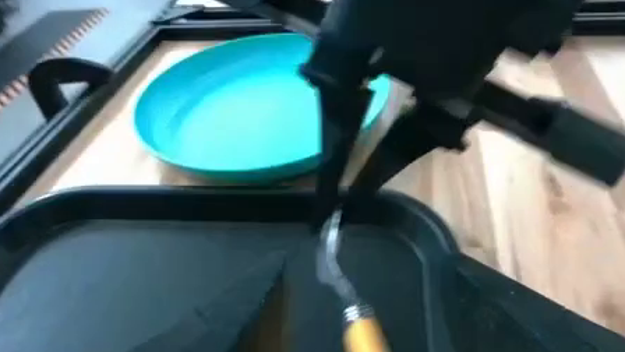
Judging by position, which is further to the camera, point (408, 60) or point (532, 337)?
point (408, 60)

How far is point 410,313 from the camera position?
0.925 feet

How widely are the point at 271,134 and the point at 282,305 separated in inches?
14.07

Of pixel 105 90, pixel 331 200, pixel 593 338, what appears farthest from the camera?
pixel 105 90

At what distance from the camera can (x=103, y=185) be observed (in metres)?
0.419

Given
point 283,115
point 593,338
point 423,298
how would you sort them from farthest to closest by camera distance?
point 283,115 > point 423,298 > point 593,338

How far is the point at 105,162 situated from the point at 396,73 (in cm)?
35.7

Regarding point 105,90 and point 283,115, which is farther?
point 105,90

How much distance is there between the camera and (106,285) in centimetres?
32.7

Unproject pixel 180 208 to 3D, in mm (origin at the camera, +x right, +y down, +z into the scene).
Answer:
(-106, 27, 369)

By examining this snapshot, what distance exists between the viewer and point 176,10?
68.6 cm

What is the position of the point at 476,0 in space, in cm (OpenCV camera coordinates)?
(5.1, -5.5, 14.1)

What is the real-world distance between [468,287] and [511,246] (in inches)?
10.11

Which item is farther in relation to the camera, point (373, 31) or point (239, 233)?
point (239, 233)

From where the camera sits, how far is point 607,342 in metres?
0.062

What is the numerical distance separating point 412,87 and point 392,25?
28 mm

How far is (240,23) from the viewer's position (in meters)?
0.631

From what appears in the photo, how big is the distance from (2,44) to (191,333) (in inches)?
146.07

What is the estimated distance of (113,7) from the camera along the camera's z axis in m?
3.321

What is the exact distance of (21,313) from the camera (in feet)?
1.038

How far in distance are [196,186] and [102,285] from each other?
10.1 cm

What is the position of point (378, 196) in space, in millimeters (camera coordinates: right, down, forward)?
(50, 15, 337)

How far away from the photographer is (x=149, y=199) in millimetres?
371
